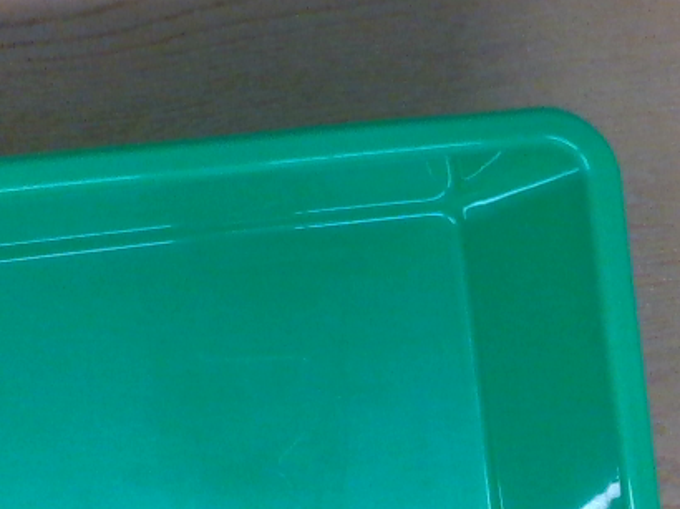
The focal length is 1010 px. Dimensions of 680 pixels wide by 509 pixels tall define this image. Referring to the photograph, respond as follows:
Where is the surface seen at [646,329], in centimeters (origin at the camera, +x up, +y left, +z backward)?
(-3.4, -13.8, -45.2)

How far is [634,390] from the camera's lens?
317mm

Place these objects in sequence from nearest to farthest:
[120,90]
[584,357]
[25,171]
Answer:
[25,171] < [584,357] < [120,90]

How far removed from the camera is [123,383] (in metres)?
0.433

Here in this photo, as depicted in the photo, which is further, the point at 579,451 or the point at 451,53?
the point at 451,53

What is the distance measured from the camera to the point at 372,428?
441 millimetres

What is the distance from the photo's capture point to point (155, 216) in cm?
41.2

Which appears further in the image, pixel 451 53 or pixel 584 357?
pixel 451 53

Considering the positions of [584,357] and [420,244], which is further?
[420,244]

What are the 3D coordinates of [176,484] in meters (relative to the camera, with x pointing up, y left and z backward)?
(-0.097, 0.068, -0.436)

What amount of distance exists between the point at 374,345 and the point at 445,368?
33 millimetres

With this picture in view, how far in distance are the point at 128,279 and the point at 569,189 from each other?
19.7 cm

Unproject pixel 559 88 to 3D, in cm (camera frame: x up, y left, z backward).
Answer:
(7.3, -9.7, -44.2)

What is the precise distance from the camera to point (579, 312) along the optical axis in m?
0.333

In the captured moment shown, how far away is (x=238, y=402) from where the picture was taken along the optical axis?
17.18 inches

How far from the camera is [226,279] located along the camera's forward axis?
43.3 cm

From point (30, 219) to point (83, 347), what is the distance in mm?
66

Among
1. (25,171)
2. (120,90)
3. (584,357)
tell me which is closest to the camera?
(25,171)

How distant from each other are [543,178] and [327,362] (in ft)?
0.476

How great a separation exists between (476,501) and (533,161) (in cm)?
18.0

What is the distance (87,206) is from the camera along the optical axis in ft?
1.258

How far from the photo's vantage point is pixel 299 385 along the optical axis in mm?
438

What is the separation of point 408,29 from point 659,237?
14.6 centimetres
